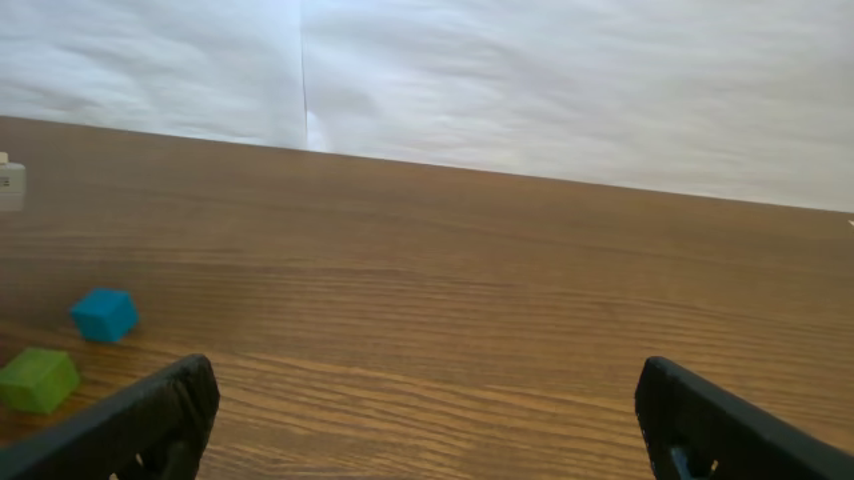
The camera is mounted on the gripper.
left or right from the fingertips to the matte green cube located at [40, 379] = Left.
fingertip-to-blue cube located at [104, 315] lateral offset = Left: 0.23 meters.
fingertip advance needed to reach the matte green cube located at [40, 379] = 0.11 meters.
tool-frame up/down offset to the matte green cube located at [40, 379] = Down: 0.12 meters.
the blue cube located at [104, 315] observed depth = 0.31 meters.
